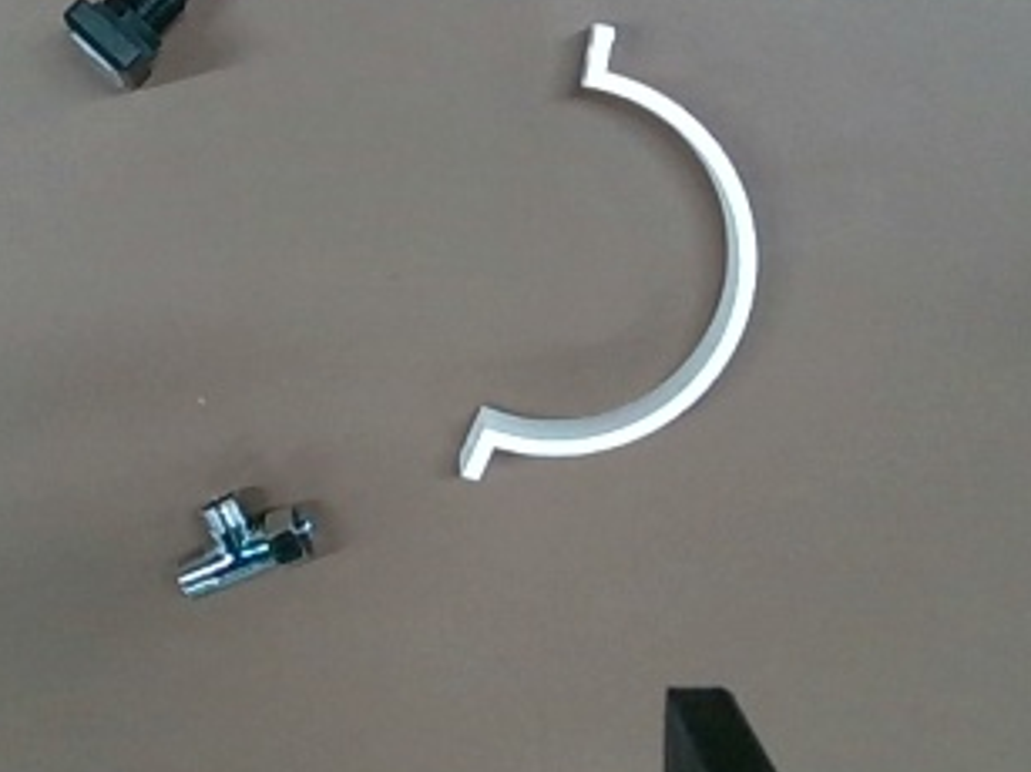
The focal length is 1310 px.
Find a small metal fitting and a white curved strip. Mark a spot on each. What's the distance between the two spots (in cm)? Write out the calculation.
Small metal fitting: at (250, 545), depth ≈ 54.7 cm
White curved strip: at (498, 434), depth ≈ 53.8 cm
Offset in the image plane ≈ 11.4 cm
Depth offset = 54.7 - 53.8 = 0.9 cm
Total distance = √(offset in the image plane² + depth offset²) = √(11.4² + 0.9²) = 11.4 cm
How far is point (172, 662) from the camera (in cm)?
57.0
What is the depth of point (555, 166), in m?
0.535
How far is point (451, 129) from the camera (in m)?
0.535
